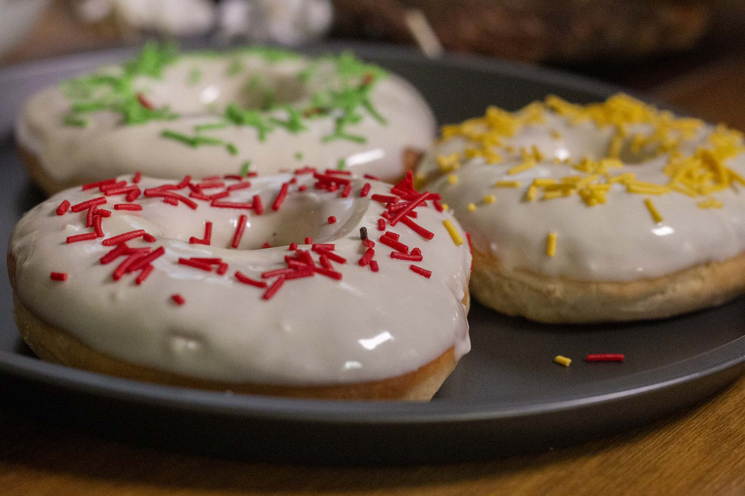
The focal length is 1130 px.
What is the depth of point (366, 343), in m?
0.20
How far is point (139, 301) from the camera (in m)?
0.20
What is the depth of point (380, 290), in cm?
20.5
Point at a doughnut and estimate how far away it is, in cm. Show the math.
Location: (246, 283)
Edges: (12, 271), (466, 293)
Apparent size = sqrt((466 - 12)^2 + (293 - 271)^2) = 455 px
Physical size: about 8.3 cm
Distance from the camera = focal length * physical size / apparent size = 1130 * 8.3 / 455 = 20.6 cm
